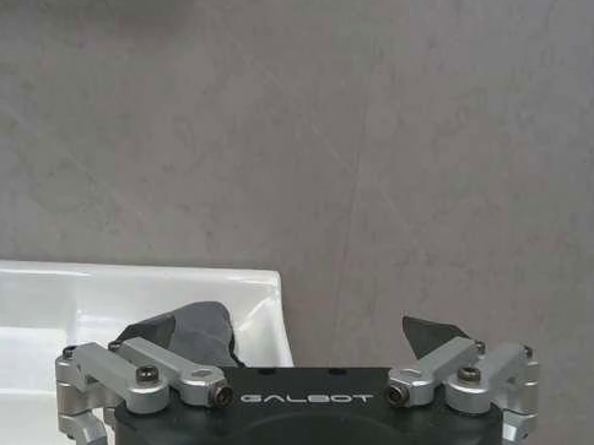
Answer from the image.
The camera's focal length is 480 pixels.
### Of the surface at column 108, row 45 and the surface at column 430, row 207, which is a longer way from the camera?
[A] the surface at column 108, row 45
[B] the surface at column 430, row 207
[B] the surface at column 430, row 207

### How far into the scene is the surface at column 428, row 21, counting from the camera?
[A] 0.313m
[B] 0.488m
[B] 0.488m

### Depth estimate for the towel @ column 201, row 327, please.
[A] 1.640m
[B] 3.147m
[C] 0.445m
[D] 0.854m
[C] 0.445m

